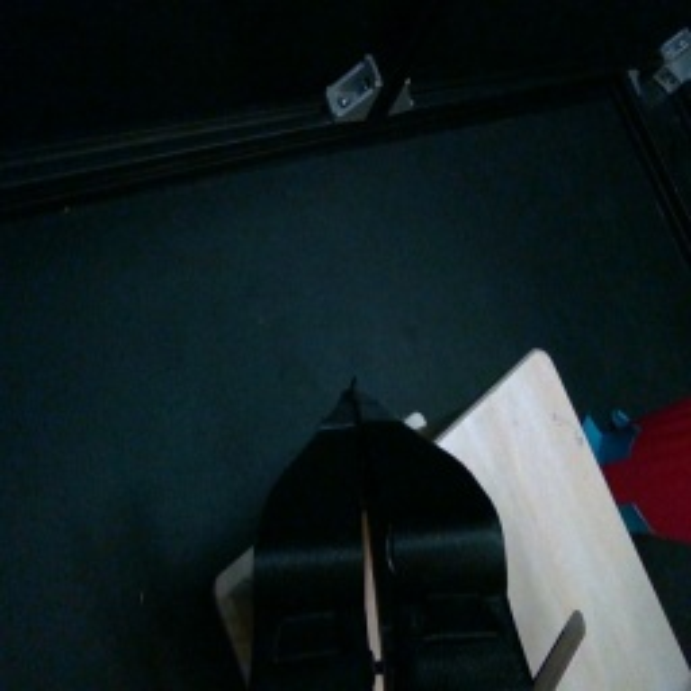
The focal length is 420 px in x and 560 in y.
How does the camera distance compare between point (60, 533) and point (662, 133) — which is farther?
point (662, 133)

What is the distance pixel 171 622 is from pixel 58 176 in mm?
168

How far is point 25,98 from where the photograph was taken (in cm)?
18.6

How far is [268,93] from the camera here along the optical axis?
255 mm

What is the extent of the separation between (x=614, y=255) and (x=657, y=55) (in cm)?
30.4

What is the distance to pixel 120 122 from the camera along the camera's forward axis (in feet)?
0.716

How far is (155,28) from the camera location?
190mm

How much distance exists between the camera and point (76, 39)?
17.7 cm

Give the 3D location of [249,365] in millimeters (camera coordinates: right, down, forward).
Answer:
(-49, 7, 235)

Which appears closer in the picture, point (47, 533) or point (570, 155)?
point (47, 533)

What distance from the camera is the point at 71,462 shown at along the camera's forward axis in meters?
0.188

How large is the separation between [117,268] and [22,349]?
0.051 m

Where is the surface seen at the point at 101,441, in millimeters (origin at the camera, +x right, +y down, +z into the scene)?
(-111, 32, 195)

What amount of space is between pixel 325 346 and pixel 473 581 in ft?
0.628

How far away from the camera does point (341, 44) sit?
0.252m

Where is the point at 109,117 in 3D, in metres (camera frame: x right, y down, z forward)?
(-0.117, -0.089, 0.213)

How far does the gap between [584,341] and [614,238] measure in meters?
0.125

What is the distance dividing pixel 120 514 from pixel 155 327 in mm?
70

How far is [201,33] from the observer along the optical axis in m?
0.203

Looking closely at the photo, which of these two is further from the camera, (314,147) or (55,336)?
(314,147)

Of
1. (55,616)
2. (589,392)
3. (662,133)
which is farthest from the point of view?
(662,133)

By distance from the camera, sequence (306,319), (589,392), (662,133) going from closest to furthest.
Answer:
(306,319) → (589,392) → (662,133)

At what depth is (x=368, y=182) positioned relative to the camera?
0.305 meters
